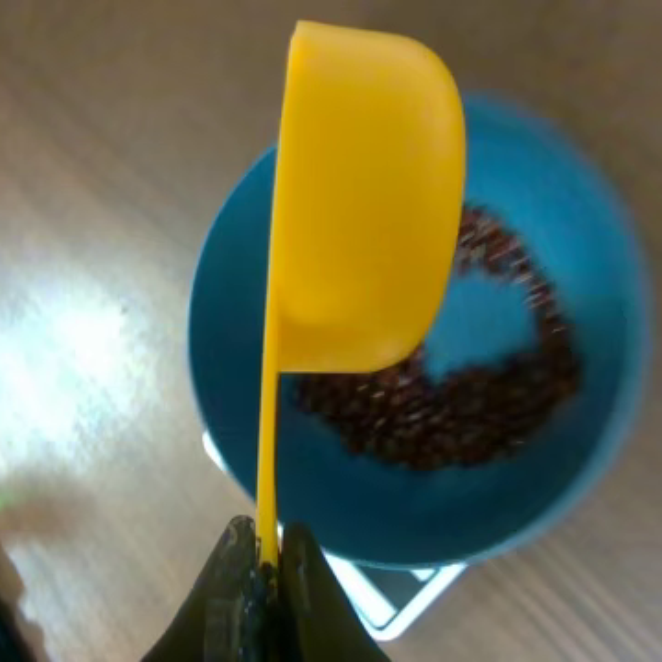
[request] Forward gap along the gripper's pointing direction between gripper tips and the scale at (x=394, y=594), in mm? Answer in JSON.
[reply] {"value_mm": 138}
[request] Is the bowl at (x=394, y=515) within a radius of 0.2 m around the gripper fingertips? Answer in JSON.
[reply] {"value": true}
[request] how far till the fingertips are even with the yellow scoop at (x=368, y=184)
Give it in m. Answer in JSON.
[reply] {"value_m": 0.039}
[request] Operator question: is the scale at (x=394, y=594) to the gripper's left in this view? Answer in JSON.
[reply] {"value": false}
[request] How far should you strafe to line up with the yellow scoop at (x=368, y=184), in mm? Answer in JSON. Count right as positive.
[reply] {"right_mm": 17}
